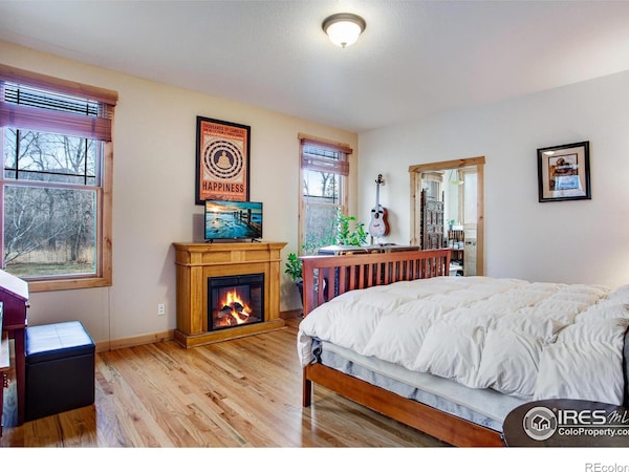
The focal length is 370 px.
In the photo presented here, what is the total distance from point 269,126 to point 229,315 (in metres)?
2.33

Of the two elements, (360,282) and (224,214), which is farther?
(224,214)

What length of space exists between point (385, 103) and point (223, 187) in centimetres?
209

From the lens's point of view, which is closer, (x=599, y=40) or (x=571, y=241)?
(x=599, y=40)

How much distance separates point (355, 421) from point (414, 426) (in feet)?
1.63

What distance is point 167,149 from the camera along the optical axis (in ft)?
12.4

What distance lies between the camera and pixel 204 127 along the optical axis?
404 centimetres

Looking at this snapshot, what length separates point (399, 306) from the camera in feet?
6.59

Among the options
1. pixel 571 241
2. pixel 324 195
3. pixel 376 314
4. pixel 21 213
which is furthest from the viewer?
pixel 324 195

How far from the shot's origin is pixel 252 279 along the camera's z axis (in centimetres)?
405

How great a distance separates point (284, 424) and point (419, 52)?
2.92 m

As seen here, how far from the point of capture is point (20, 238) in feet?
10.1

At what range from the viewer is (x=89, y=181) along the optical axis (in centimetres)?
339

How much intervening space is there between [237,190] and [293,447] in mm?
3002

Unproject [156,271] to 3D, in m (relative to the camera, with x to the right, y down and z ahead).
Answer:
(-1.58, 0.35, 3.73)

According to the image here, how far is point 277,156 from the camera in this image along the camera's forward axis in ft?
15.4

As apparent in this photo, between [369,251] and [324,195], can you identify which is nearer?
[369,251]

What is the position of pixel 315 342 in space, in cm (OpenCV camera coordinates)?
(0, 65, 228)

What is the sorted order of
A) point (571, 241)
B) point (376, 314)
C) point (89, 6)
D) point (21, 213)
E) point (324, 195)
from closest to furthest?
point (376, 314), point (89, 6), point (21, 213), point (571, 241), point (324, 195)

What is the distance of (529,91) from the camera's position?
3847 millimetres

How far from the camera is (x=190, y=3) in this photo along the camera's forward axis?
2418 mm

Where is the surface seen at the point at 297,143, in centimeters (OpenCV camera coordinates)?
(-23, -122, 489)

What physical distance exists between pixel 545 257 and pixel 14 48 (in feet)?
17.0
